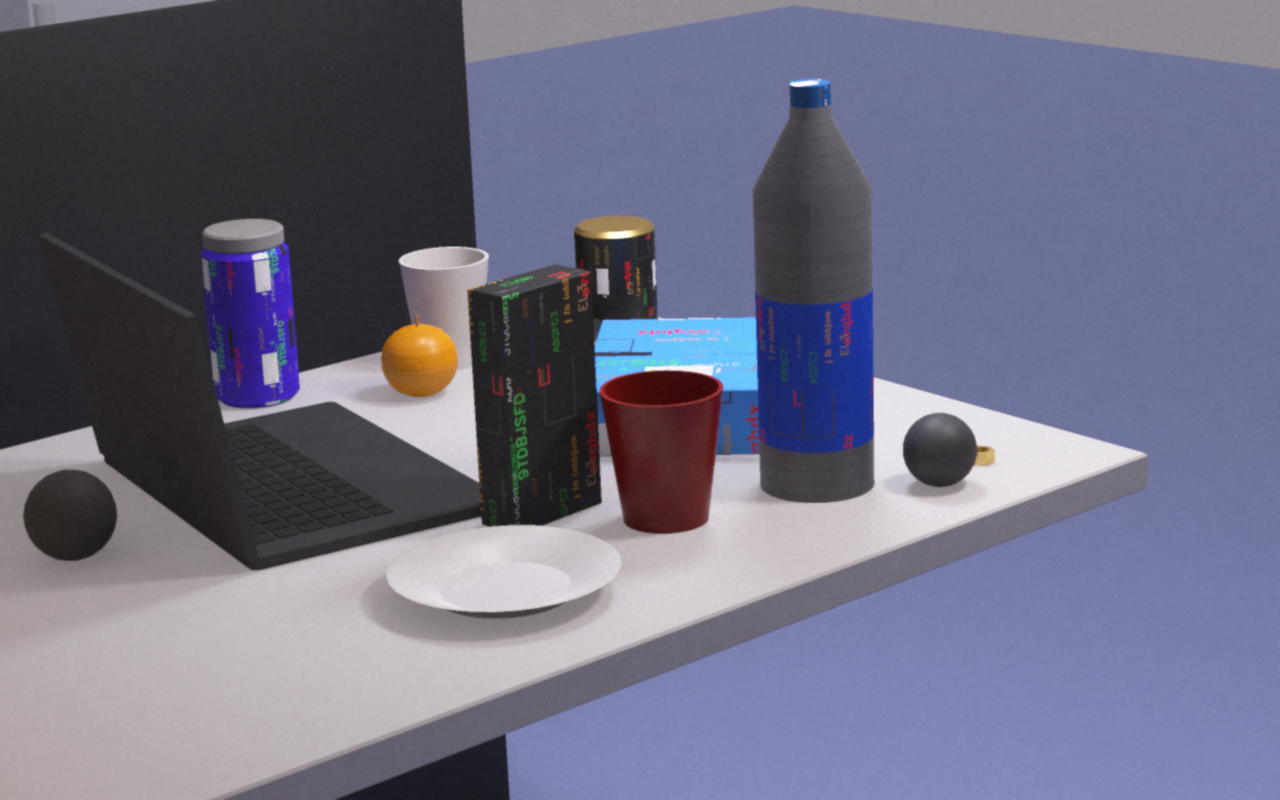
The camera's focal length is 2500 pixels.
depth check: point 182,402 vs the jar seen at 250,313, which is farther jar seen at 250,313
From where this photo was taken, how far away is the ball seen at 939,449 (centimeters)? 187
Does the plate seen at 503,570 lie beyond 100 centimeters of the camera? yes
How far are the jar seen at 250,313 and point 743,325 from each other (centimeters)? 42
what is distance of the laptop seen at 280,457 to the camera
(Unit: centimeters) 199
